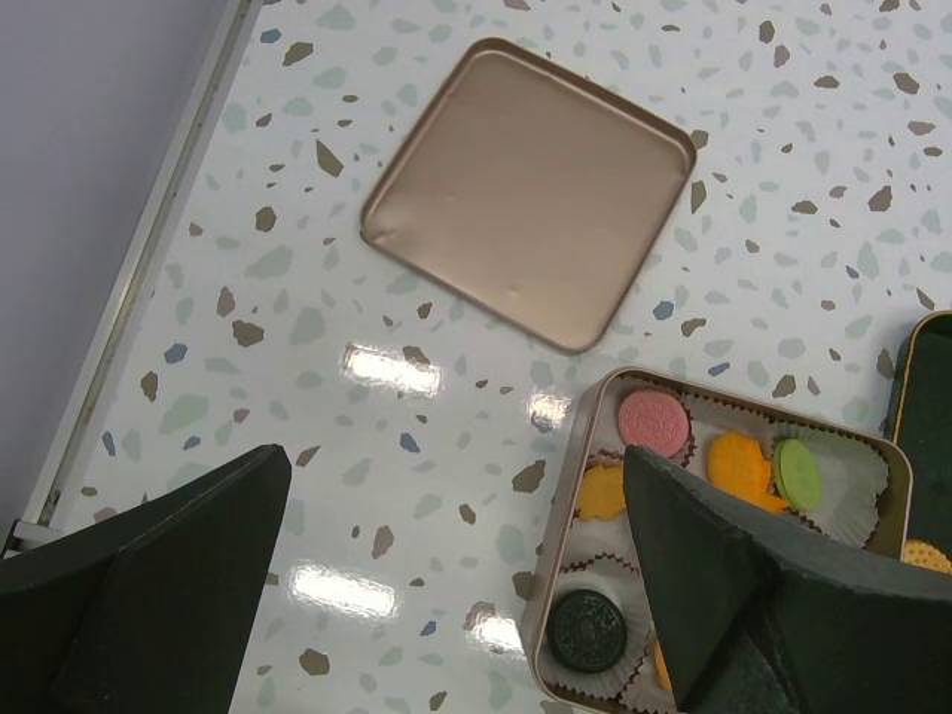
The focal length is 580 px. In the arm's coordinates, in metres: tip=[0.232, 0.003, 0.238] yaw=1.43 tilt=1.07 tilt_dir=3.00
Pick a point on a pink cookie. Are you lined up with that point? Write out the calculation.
Pink cookie: at (652, 417)
Where the gripper would land if lowered vertically: (463, 479)
Gap right in the image ≈ 0.115 m
Gap up in the image ≈ 0.037 m
Image right, in the arm's axes = (cos(yaw), sin(yaw)) = (cos(1.43), sin(1.43)) = (0.140, 0.990)
Image up, in the arm's axes = (-sin(yaw), cos(yaw)) = (-0.990, 0.140)
Move = gap right × image right + gap up × image up = 0.115 × (0.140, 0.990) + 0.037 × (-0.990, 0.140) = (-0.021, 0.119) m
Goal = tip + move = (0.232, 0.003) + (-0.021, 0.119) = (0.211, 0.122) m
Length of the move = √((-0.021)² + 0.119²) = 0.121 m
Lined up (within 0.02 m)? 0.121 ≥ 0.02, so no
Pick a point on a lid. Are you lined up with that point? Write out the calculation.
Lid: at (530, 189)
Where the gripper would land if lowered vertically: (463, 479)
Gap right in the image ≈ 0.045 m
Gap up in the image ≈ 0.200 m
Image right, in the arm's axes = (cos(yaw), sin(yaw)) = (cos(1.43), sin(1.43)) = (0.140, 0.990)
Image up, in the arm's axes = (-sin(yaw), cos(yaw)) = (-0.990, 0.140)
Move = gap right × image right + gap up × image up = 0.045 × (0.140, 0.990) + 0.200 × (-0.990, 0.140) = (-0.192, 0.073) m
Goal = tip + move = (0.232, 0.003) + (-0.192, 0.073) = (0.040, 0.076) m
Length of the move = √((-0.192)² + 0.073²) = 0.205 m
Lined up (within 0.02 m)? 0.205 ≥ 0.02, so no
